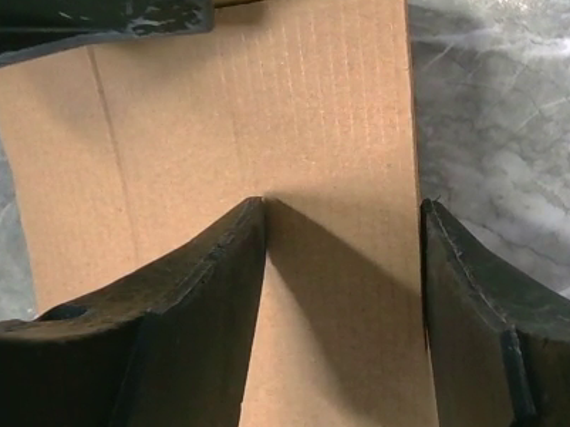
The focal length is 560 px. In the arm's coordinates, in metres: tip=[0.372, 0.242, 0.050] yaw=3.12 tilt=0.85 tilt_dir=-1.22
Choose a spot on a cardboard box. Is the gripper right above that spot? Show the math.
Cardboard box: at (134, 140)
Spot straight below the gripper: (341, 212)
Gap right in the picture ≈ -0.058 m
Gap up in the picture ≈ 0.019 m
Picture right, in the arm's axes = (cos(yaw), sin(yaw)) = (cos(3.12), sin(3.12)) = (-1.000, 0.022)
Picture up, in the arm's axes = (-sin(yaw), cos(yaw)) = (-0.022, -1.000)
Move = gap right * picture right + gap up * picture up = -0.058 * (-1.000, 0.022) + 0.019 * (-0.022, -1.000) = (0.058, -0.020) m
Target = tip + move = (0.372, 0.242) + (0.058, -0.020) = (0.430, 0.222) m
Length of the move = sqrt(0.058^2 + (-0.020)^2) = 0.061 m
Lined up (within 0.02 m)? 0.061 >= 0.02, so no
